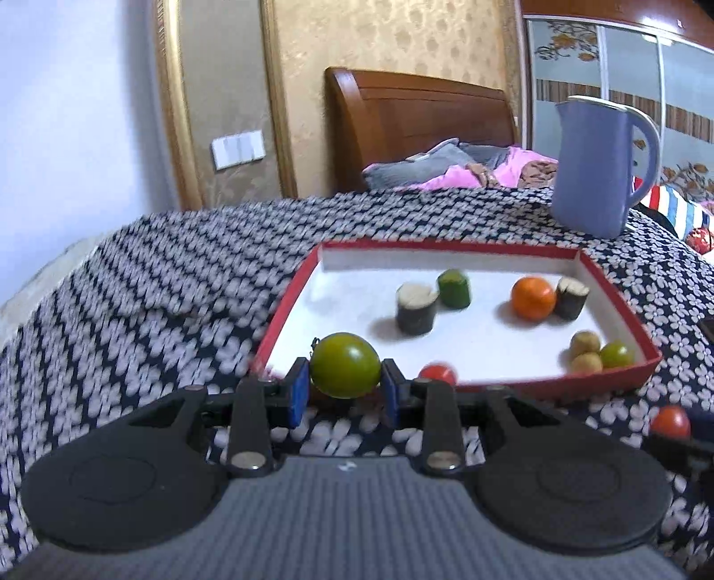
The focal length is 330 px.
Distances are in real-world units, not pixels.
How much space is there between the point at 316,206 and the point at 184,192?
47.9cm

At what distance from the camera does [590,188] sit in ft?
1.367

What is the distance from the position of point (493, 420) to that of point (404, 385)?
0.035 m

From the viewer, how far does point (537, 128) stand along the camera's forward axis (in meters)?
2.752

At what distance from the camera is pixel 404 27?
1.249 meters

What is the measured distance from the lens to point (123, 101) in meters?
0.684

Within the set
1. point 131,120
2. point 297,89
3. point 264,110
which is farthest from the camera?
point 297,89

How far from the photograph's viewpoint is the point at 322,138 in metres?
1.167

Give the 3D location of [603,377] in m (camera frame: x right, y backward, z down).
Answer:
(0.182, -0.177, 0.066)

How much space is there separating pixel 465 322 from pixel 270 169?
3.017ft

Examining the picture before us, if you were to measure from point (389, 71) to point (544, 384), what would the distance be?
4.977 feet

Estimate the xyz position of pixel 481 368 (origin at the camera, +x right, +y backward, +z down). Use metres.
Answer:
(0.105, -0.238, 0.066)

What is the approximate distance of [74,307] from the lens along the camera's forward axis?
0.358 m

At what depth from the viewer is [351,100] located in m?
1.095

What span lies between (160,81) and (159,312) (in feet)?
2.434

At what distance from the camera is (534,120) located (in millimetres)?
2722

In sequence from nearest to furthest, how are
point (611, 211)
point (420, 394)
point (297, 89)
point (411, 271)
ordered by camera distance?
point (420, 394)
point (411, 271)
point (611, 211)
point (297, 89)

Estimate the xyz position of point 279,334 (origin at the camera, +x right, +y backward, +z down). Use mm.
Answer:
(-53, -259, 39)

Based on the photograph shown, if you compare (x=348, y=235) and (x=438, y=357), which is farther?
(x=348, y=235)

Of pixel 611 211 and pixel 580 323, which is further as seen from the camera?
pixel 611 211

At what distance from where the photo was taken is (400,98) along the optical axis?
4.177 feet

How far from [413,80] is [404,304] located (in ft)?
4.838

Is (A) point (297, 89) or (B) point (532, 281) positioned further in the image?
(A) point (297, 89)
